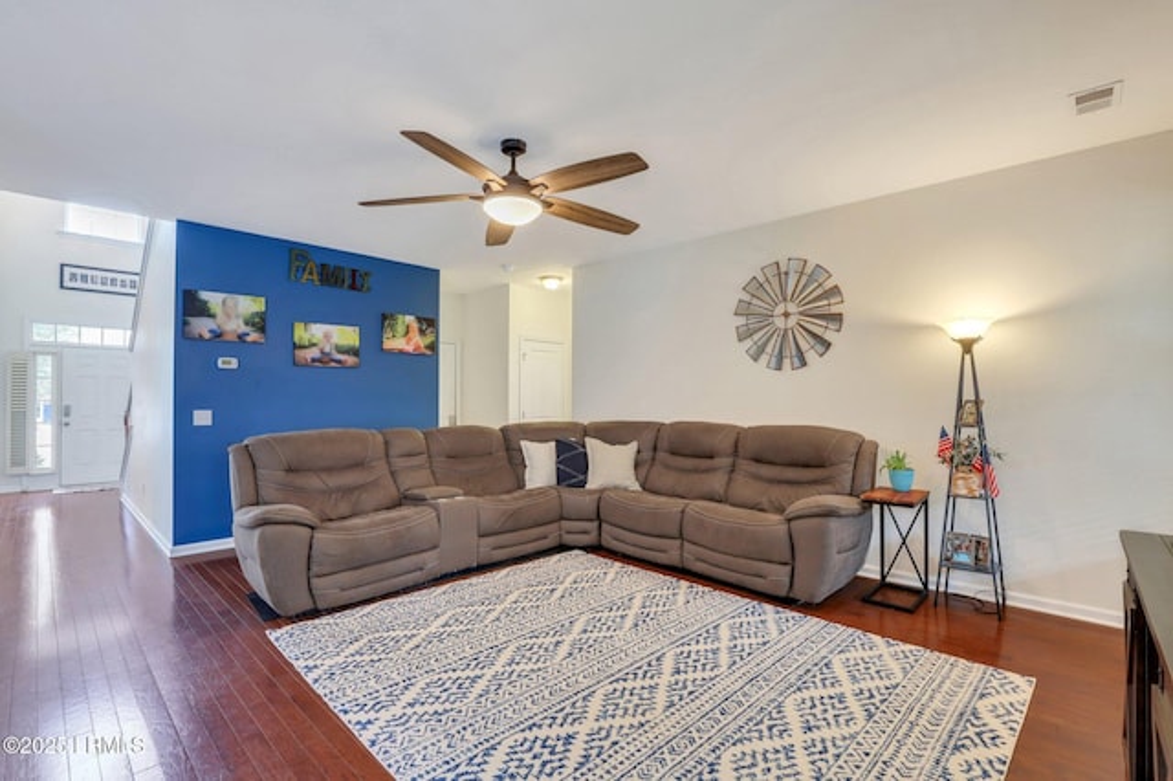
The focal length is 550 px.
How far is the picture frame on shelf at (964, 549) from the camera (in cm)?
326.3
